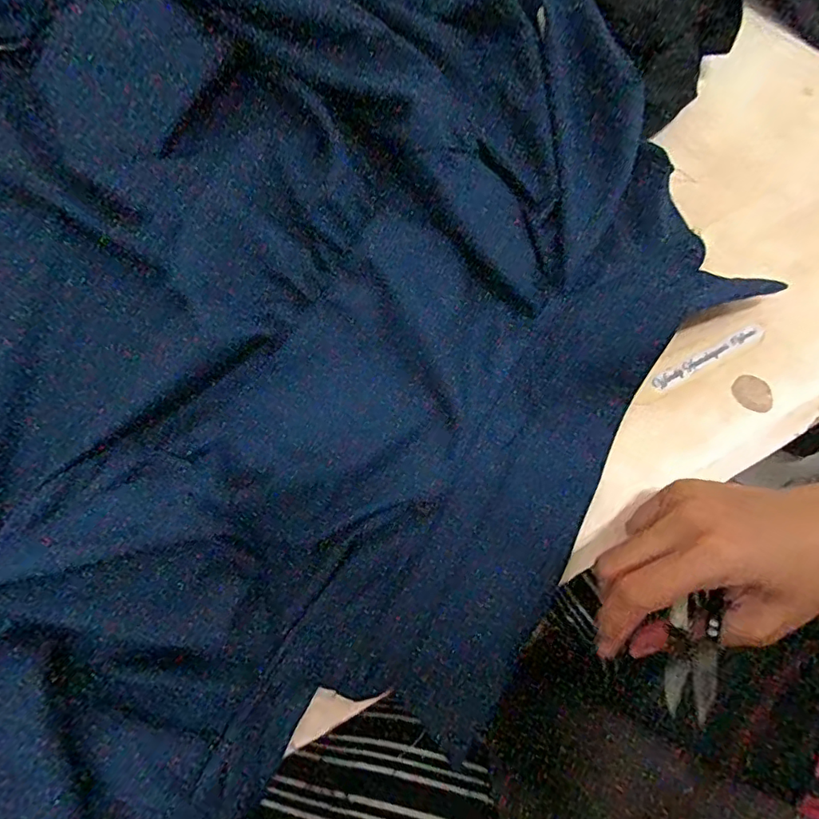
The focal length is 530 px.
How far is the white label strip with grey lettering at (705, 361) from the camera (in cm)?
36.2
